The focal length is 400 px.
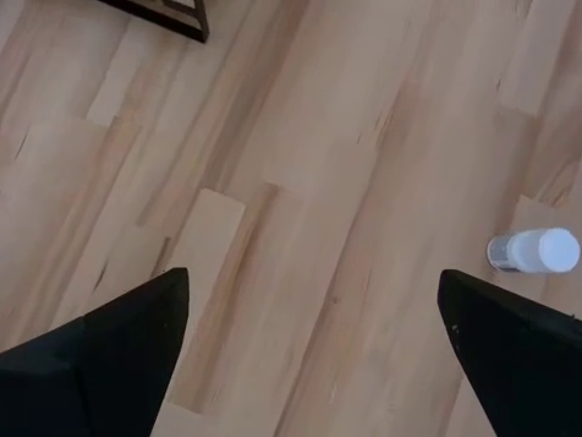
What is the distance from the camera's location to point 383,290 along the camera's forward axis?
35.0 cm

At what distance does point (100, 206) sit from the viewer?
1.104 ft

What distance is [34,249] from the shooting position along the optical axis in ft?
1.07

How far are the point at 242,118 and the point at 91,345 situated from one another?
314mm

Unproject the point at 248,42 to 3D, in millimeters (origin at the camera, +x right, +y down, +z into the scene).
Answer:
(-39, -163, 366)

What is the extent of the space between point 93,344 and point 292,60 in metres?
0.35

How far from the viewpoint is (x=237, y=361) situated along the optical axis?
0.33 m

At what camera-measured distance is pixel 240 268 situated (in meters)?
0.34

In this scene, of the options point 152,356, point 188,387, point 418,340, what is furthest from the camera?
point 418,340

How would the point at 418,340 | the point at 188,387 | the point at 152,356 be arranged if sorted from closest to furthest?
the point at 152,356
the point at 188,387
the point at 418,340

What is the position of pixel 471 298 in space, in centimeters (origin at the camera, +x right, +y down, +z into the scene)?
(4.2, 1.8, 9.2)

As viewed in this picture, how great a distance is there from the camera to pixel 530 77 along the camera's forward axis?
388 millimetres

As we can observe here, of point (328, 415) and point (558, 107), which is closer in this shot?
point (328, 415)

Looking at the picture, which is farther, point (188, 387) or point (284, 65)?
point (284, 65)

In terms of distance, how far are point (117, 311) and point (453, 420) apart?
1.163 ft

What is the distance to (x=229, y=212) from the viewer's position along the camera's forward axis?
346 millimetres

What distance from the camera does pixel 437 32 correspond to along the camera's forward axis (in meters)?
0.39

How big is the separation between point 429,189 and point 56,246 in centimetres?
33.1

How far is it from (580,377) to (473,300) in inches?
1.12

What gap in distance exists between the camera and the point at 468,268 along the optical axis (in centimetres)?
35.9

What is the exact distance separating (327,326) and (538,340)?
27.9 centimetres

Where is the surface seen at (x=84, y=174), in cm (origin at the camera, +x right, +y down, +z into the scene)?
(-17.8, -3.8, 33.9)

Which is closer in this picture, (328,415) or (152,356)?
(152,356)
